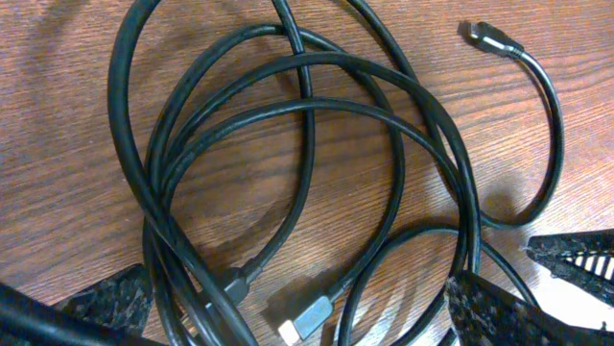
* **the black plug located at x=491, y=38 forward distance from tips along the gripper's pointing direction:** 5.9 inches
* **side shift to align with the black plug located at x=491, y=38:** right 4.8 inches
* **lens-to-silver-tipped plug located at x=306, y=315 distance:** 5.4 inches
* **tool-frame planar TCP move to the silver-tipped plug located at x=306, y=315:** right 0.0 inches, then down 1.7 inches
